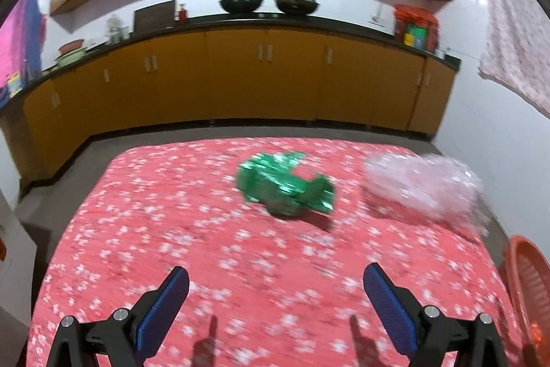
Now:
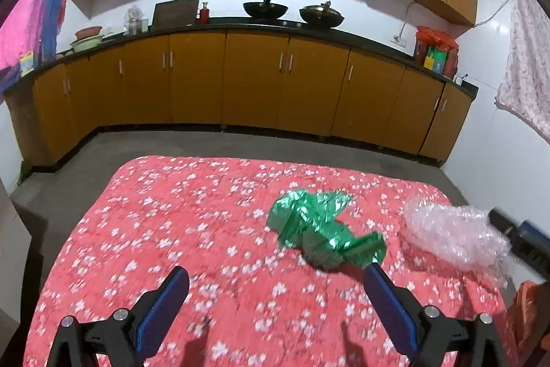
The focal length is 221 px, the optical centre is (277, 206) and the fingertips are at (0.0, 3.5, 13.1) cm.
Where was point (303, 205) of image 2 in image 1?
[261, 164]
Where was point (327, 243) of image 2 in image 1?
[278, 188]
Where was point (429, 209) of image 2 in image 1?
[390, 161]
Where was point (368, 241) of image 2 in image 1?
[316, 184]
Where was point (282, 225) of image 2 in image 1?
[245, 183]
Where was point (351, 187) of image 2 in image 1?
[316, 151]
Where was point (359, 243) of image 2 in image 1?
[309, 187]
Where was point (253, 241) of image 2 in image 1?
[222, 199]
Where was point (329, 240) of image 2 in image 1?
[279, 186]
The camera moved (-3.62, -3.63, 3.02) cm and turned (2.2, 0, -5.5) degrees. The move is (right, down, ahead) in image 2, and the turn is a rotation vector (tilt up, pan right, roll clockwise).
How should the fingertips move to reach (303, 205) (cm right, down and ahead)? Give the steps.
In image 1: (261, 164)
Lens distortion: small
With the camera's turn undone = (261, 164) rotated by (-2.2, 0, 5.5) degrees = (265, 171)
Disparity in x = 265 - 303 = -38 px
Pixels from centre = 265 - 277 = -12 px
Depth = (focal length · move right - pixels from centre · move ahead) / disparity = (221 · (-3.62) - (-12) · 3.02) / (-38) = (-800.02 - (-36.24)) / (-38) = -763.78 / (-38) = 20.1 cm
Right of the camera = (x - centre x) · depth / focal length = (303 - 277) · 20.1 / 221 = 2.4 cm
Down from the camera = (y - centre y) · depth / focal length = (205 - 206) · 20.1 / 221 = -0.1 cm
Offset = (right, down, depth) - fingertips = (2.4, -0.1, 20.1) - (0.0, 3.5, 13.1) = (2.4, -3.6, 7.0) cm
Between the fingers? no
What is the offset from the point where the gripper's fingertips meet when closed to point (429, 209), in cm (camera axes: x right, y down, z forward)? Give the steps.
In image 1: (390, 161)
Lens distortion: too large to triangulate
Depth by eye ≈ 19.7 cm
Right of the camera ≈ 16.5 cm
Down from the camera ≈ 0.4 cm
Offset = (right, down, depth) - fingertips = (16.5, 0.4, 19.7) - (0.0, 3.5, 13.1) = (16.5, -3.1, 6.6) cm
Between the fingers? no
